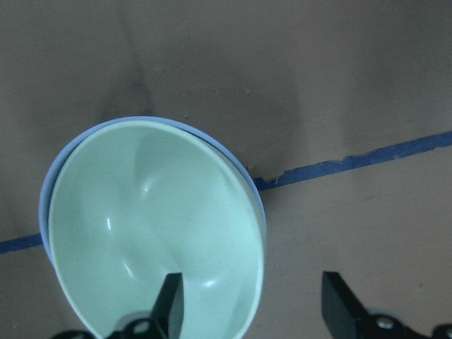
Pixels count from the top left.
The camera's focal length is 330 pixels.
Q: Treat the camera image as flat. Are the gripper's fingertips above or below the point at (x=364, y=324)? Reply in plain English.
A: The gripper's fingertips appear above the point at (x=364, y=324) in the camera image.
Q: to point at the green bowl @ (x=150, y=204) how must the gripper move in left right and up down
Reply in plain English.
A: 66 mm left and 28 mm up to line up with the green bowl.
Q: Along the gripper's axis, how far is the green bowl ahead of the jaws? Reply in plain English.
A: Around 71 mm forward.
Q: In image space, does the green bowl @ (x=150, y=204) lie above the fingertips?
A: Yes.
